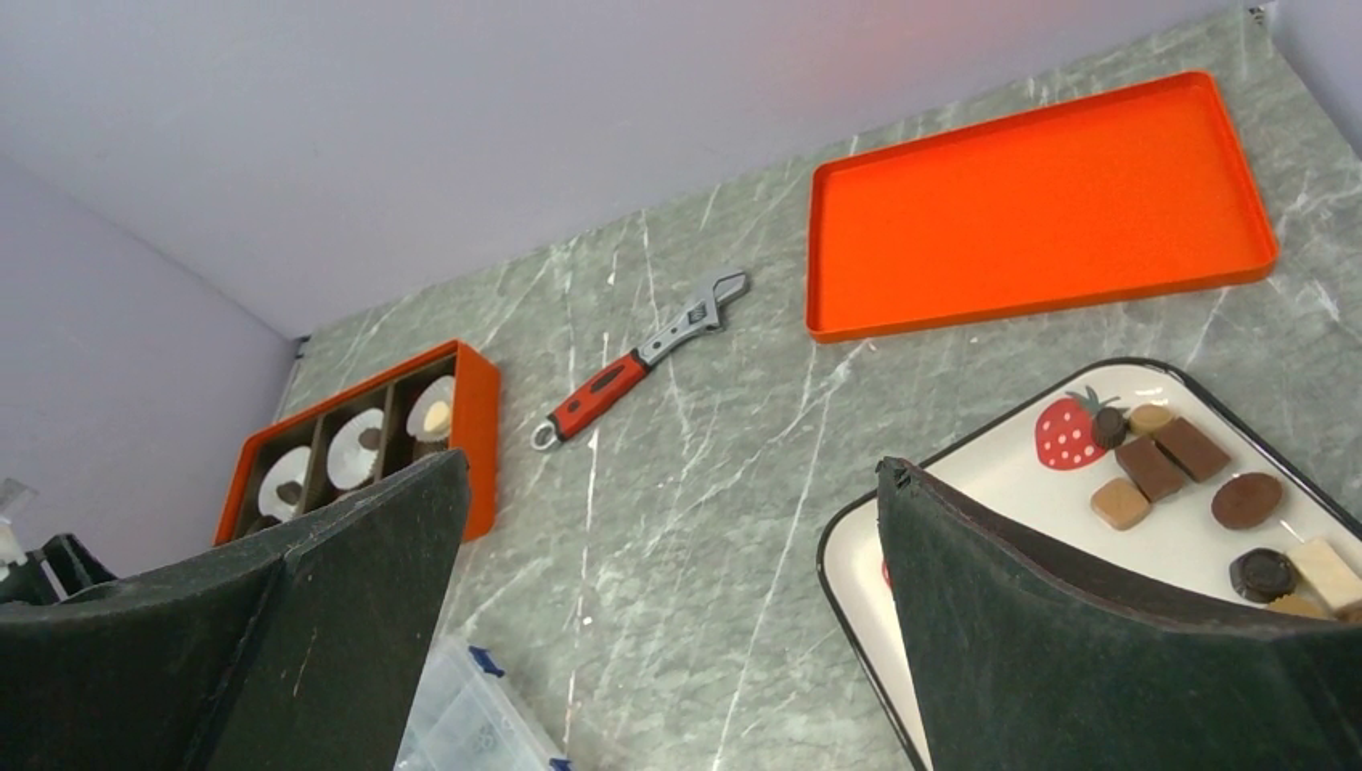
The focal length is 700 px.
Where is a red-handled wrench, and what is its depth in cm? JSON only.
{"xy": [725, 285], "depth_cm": 65.4}
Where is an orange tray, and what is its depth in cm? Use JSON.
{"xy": [1070, 204], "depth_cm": 54.7}
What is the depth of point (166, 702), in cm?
6.5
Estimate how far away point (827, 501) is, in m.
0.51
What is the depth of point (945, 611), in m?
0.11
